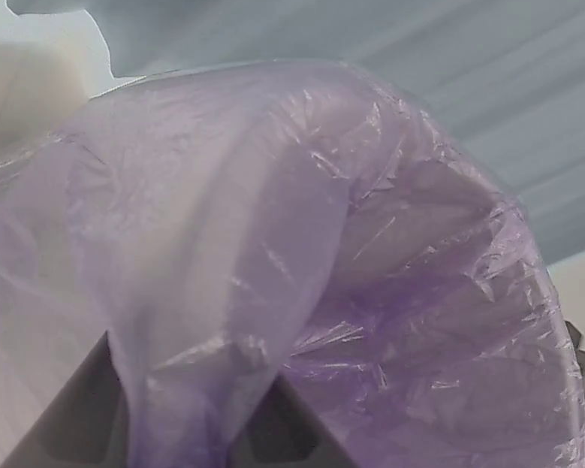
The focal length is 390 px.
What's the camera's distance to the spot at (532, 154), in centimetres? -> 94.5 cm
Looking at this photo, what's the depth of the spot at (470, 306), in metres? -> 0.195 m
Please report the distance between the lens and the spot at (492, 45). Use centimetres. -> 61.6 cm
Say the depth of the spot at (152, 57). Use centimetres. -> 55.8 cm
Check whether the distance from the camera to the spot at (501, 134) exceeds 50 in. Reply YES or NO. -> NO
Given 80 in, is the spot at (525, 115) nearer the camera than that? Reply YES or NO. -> YES
